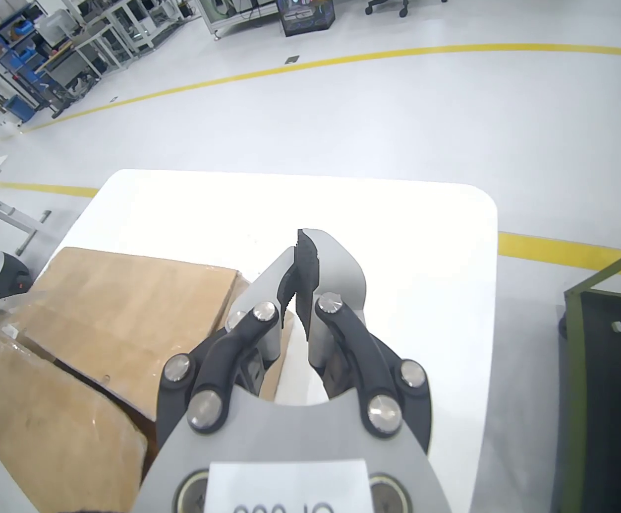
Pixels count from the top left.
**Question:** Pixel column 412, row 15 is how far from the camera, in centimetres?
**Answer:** The depth is 176.4 cm.

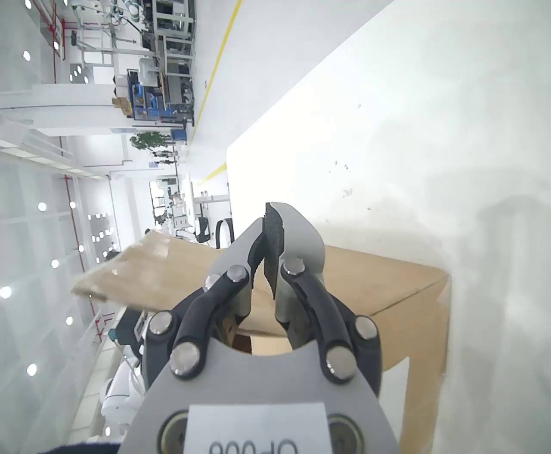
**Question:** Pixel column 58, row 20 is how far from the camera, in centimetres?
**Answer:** The depth is 422.3 cm.

